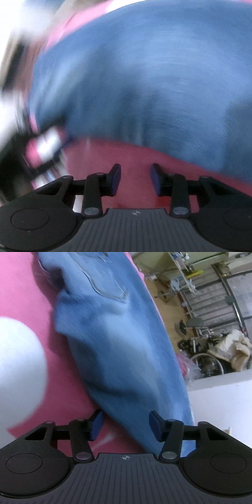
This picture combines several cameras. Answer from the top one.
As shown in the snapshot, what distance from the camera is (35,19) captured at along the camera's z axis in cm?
112.7

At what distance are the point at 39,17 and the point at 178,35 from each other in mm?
1832

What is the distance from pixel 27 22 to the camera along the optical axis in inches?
42.76

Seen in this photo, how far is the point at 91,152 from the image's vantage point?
20.7cm

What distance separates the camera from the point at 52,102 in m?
0.223

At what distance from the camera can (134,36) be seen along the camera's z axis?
0.435 ft

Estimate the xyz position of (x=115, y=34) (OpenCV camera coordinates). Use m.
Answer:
(-0.014, -0.105, 0.152)

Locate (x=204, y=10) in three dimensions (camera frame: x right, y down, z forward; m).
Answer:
(0.064, -0.101, 0.089)

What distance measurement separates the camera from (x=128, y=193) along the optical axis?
160 millimetres

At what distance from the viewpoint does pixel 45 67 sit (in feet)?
0.996

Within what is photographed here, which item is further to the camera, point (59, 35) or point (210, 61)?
point (59, 35)

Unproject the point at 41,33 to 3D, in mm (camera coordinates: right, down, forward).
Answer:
(-880, -946, 1163)

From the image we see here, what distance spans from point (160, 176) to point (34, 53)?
1.914 ft

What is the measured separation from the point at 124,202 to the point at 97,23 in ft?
0.793

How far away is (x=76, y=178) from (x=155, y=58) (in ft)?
0.721

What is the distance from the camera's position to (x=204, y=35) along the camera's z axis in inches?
3.61

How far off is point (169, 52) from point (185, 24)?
0.106 feet

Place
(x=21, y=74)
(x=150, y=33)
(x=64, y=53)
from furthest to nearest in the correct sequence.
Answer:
1. (x=21, y=74)
2. (x=64, y=53)
3. (x=150, y=33)

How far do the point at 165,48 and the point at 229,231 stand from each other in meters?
0.127

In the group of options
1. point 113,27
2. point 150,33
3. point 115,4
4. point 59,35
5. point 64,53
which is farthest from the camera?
point 59,35

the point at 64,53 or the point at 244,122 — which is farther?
the point at 64,53

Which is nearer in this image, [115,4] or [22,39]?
[115,4]

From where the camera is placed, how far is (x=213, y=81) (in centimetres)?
8.8
